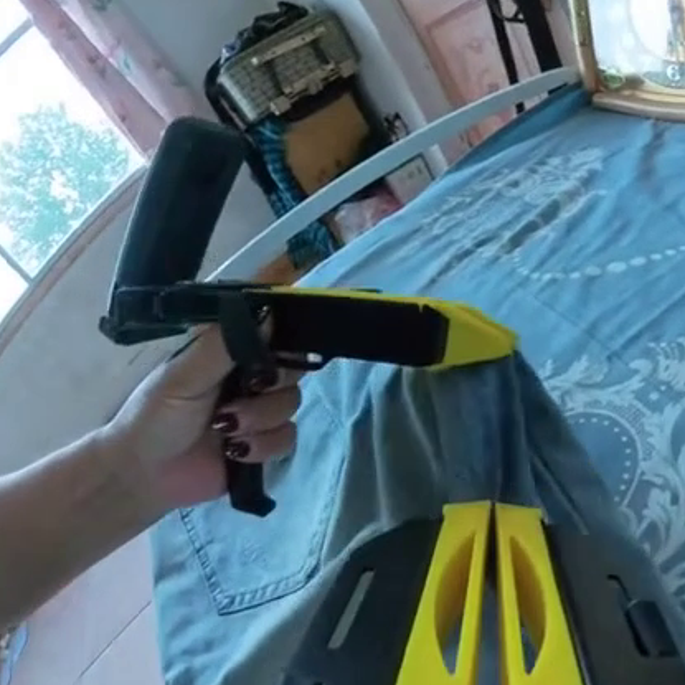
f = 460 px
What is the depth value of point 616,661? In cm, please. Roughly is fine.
5
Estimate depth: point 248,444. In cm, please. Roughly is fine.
24
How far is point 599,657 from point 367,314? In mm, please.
162
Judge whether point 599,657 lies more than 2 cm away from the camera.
Yep.
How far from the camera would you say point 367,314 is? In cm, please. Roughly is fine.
20
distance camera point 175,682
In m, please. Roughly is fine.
0.27
